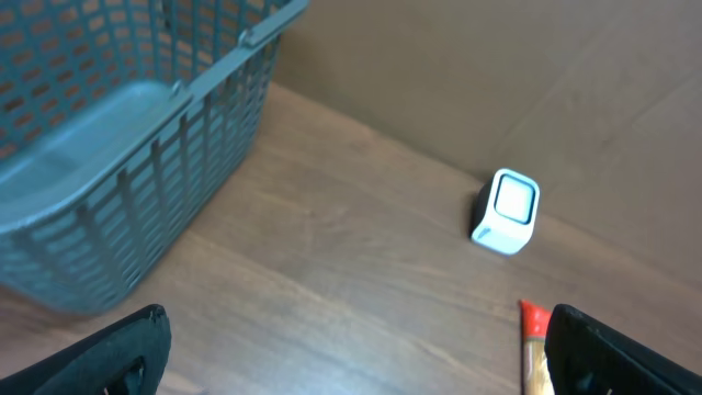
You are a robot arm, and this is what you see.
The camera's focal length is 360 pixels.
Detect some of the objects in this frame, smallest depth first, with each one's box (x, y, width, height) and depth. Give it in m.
blue plastic basket: [0, 0, 307, 314], 0.543 m
white and black cube: [471, 169, 69, 86], 0.611 m

